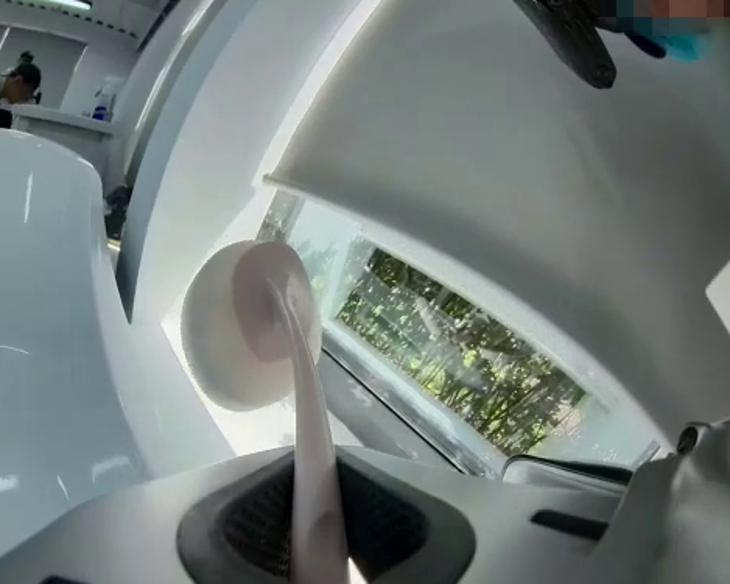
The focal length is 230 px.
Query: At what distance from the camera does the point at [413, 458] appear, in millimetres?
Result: Roughly 321 millimetres.
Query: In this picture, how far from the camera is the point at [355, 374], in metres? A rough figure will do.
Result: It's roughly 0.48 metres from the lens.
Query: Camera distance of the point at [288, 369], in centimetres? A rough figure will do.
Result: Approximately 13 centimetres.
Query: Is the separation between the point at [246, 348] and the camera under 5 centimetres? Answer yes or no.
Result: No.
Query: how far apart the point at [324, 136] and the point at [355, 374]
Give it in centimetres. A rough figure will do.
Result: Looks like 45 centimetres.
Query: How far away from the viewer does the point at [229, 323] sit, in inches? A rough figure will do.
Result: The point at [229, 323] sits about 5 inches away.
